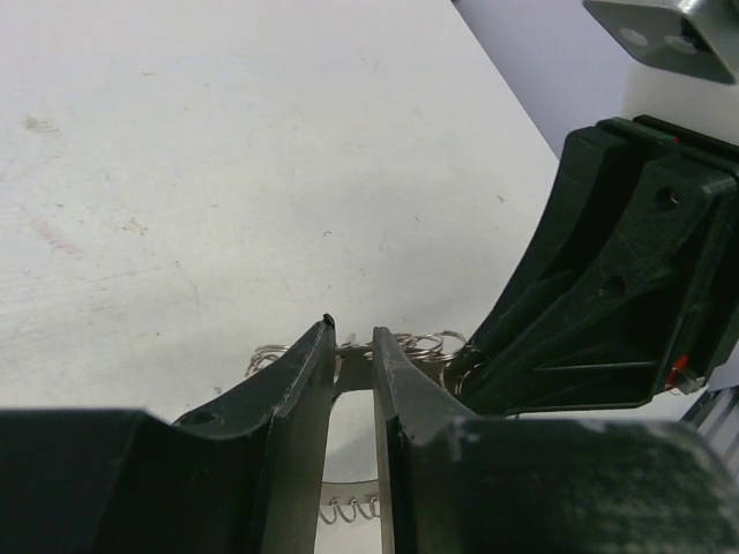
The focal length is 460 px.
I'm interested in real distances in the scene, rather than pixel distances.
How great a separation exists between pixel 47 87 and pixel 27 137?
0.169 ft

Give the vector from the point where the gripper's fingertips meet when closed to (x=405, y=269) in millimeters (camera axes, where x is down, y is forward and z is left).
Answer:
(-29, 266, -40)

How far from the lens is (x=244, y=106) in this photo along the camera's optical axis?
413 mm

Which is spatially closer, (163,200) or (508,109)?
(163,200)

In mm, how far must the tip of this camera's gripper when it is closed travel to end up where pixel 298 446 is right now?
60

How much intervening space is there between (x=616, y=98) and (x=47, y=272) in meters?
0.692

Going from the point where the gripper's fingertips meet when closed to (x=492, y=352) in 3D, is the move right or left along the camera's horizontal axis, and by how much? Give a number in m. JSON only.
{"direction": "right", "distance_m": 0.056}

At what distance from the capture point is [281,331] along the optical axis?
1.081ft

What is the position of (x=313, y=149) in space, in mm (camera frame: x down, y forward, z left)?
(-126, 430, 51)

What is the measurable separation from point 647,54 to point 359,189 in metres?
0.301

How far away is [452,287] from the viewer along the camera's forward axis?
434mm

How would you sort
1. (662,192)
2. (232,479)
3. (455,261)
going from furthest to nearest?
(455,261), (662,192), (232,479)

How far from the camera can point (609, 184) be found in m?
0.164

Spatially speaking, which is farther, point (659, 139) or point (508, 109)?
point (508, 109)

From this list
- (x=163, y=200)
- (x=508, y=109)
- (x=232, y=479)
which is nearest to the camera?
(x=232, y=479)

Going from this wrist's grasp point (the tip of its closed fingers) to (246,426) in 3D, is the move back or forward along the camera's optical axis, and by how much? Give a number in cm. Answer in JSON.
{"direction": "back", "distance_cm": 8.1}

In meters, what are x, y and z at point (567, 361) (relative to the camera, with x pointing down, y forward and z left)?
(0.031, 0.176, -0.078)

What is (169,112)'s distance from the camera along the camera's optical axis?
370mm

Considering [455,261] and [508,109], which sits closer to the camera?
[455,261]

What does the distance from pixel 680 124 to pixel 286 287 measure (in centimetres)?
26.4

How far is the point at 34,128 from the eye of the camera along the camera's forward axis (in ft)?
1.015

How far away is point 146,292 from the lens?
0.296 m

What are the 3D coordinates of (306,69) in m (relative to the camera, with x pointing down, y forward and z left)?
(-0.225, 0.479, 0.064)

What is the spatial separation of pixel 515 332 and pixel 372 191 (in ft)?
0.933

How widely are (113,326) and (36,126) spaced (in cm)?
15.7

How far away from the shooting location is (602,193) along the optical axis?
0.542ft

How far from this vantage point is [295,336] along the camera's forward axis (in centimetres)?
33.3
